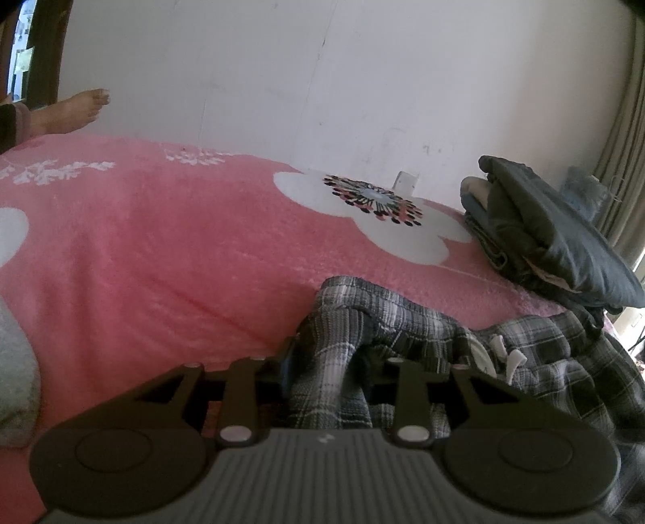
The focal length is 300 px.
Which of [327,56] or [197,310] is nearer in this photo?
[197,310]

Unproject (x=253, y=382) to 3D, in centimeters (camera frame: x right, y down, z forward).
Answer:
(-2.1, 3.2, 8.5)

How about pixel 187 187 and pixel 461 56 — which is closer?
pixel 187 187

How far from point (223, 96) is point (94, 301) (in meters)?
1.07

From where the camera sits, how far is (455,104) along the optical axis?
923 millimetres

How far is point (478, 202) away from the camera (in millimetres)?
350

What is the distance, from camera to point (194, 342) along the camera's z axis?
145mm

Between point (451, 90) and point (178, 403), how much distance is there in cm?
121.1

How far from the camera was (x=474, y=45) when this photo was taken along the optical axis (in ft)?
2.51

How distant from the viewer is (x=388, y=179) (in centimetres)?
112.9

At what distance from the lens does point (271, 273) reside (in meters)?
0.20

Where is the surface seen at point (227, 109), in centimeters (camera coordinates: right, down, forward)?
(-35.9, -62.6, 97.0)

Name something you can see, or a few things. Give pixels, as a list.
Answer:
- pink blanket (169, 258)
- grey plaid garment (407, 322)
- white drawstring (512, 359)

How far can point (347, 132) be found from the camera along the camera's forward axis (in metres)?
1.03

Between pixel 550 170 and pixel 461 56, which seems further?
pixel 550 170

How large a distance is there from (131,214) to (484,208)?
0.39m

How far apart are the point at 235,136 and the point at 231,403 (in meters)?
1.16

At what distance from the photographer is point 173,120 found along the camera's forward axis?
984 millimetres
